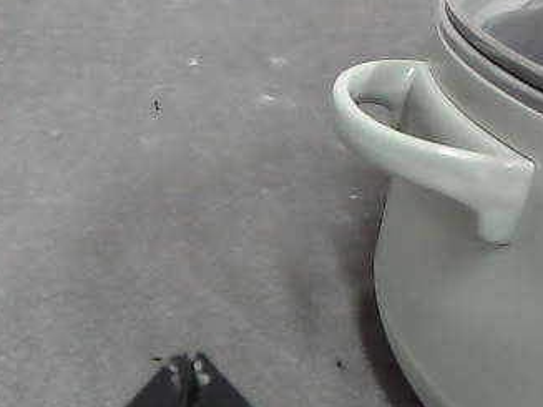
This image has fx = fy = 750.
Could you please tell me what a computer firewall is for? Blocking unwanted network traffic
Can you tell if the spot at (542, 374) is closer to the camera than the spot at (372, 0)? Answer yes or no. yes
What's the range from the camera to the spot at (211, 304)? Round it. approx. 0.33 m
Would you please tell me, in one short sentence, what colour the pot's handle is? The handle is a pale greyish green.
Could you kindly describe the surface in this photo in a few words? A plain grey surface with small specks
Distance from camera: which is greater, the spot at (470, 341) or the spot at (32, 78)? the spot at (32, 78)
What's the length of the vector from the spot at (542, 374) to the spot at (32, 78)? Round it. approx. 0.43 m
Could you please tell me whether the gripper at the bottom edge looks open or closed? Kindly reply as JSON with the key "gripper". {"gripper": "closed"}
